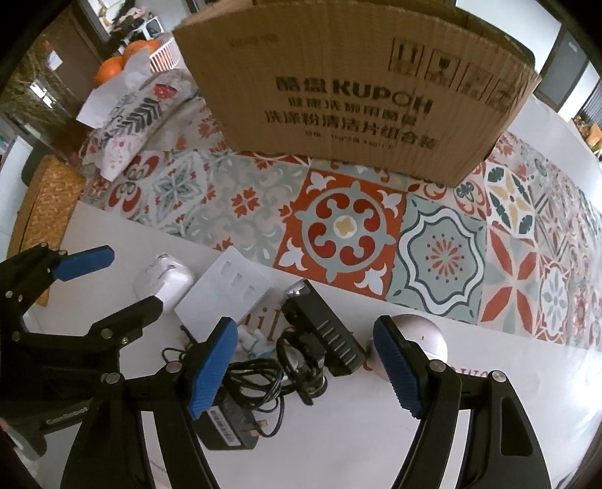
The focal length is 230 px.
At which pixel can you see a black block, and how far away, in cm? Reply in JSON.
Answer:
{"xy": [324, 339], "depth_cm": 13.9}

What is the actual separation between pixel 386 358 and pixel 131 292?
0.786 feet

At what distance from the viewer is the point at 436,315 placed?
6.34 inches

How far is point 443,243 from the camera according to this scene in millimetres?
175

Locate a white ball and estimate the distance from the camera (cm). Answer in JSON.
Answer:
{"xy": [425, 339], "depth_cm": 13.3}

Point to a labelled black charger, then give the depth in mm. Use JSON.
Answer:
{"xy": [230, 429], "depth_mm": 125}

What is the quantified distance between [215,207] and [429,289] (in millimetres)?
202

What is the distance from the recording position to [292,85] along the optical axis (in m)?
0.120

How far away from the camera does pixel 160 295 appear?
0.479 feet

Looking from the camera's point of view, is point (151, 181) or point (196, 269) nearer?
point (196, 269)

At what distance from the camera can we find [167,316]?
0.594 ft

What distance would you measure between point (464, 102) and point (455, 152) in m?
0.051

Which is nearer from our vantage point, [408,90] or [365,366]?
[408,90]

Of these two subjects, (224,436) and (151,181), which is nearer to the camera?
(224,436)

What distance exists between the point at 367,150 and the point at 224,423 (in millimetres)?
237

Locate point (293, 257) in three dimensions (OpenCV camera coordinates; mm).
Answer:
(-9, -1, 184)

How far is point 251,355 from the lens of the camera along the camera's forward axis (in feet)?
0.493

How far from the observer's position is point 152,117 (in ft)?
0.727

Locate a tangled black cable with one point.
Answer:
[256, 380]

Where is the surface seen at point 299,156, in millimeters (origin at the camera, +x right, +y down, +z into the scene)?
(-5, -99, 208)

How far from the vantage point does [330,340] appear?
13.8 cm
